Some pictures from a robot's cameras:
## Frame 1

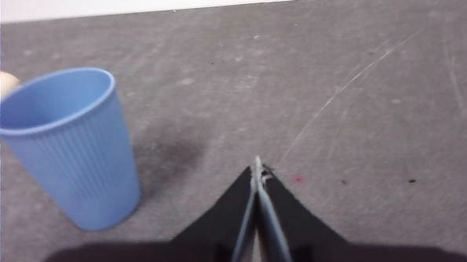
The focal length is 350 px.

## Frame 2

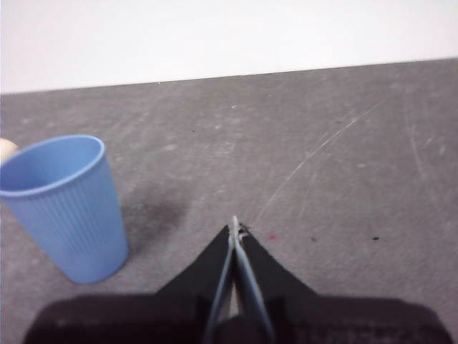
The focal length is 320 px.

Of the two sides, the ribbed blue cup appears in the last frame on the left.
